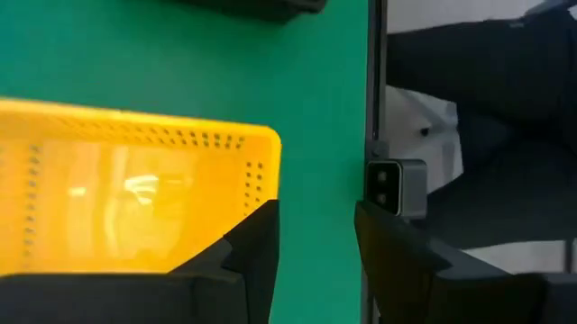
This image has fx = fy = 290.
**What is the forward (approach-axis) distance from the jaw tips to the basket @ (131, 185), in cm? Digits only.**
8.2

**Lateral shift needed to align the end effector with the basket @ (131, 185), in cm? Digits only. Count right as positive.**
-11.8

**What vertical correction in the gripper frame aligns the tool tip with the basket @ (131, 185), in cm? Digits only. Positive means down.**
2.5

